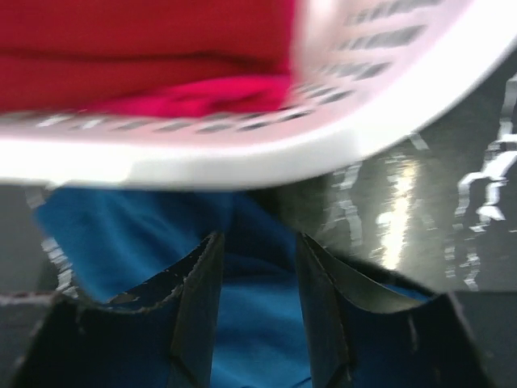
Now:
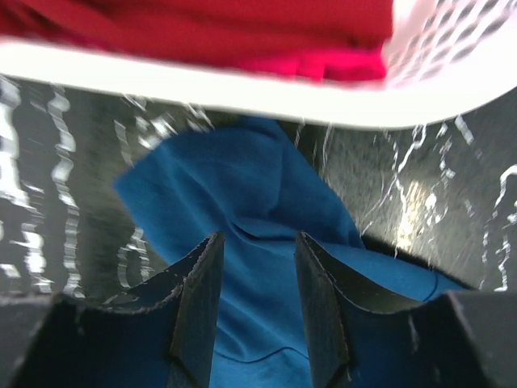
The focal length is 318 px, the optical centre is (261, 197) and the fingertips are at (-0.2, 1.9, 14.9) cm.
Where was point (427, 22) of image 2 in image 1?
[354, 21]
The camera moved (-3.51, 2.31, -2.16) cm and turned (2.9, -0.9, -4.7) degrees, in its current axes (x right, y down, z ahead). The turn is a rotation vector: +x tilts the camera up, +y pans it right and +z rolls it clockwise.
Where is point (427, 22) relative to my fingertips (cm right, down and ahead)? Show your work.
In image 1: (354, 21)
Lens distortion: small
Corrected for the turn = (354, 21) rotated by (-2.9, 0.9, 4.7) degrees = (370, 49)
Shift in x = 370 − 427 = -57 px
Pixels from centre = 370 − 261 = 109 px
Depth = (focal length × move right − pixels from centre × move ahead) ÷ shift = (318 × (-3.51) − 109 × (-2.16)) ÷ (-57) = (-1116.18 − (-235.44)) ÷ (-57) = -880.74 ÷ (-57) = 15.5 cm
Right of the camera ≈ 8.2 cm
Down from the camera ≈ -8.7 cm
Offset = (right, down, depth) − fingertips = (8.2, -8.7, 15.5) − (-0.2, 1.9, 14.9) = (8.4, -10.6, 0.6) cm
Between the fingers? no
